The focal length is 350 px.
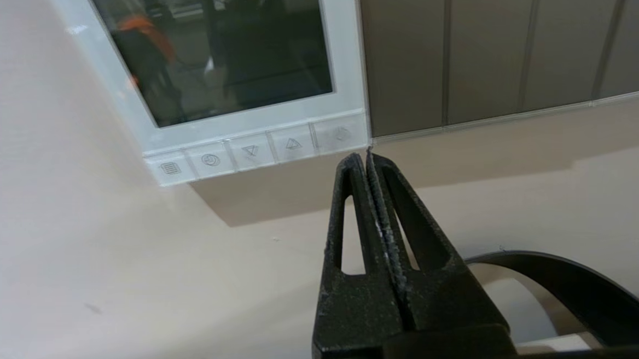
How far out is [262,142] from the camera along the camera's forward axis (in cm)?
12.9

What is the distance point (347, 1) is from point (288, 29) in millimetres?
19

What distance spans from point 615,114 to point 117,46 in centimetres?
20.3

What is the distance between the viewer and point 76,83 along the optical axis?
12.6 cm

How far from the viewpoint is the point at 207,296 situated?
8.26 inches

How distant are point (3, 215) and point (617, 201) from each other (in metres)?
0.31

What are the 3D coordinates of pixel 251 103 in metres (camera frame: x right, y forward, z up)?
(-0.023, 0.120, 0.026)

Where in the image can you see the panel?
(224, 66)

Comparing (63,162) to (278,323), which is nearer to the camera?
(63,162)

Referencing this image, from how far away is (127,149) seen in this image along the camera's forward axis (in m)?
0.14

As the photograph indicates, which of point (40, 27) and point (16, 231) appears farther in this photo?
point (16, 231)

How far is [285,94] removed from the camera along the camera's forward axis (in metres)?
0.12

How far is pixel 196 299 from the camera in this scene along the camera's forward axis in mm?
210

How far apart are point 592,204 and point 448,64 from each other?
14.2cm

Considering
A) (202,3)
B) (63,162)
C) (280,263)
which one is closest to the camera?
(202,3)

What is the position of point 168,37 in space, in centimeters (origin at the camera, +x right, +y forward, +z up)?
(-4.5, 10.5, 4.2)

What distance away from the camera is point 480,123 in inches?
5.30

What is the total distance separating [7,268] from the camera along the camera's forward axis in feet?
0.58
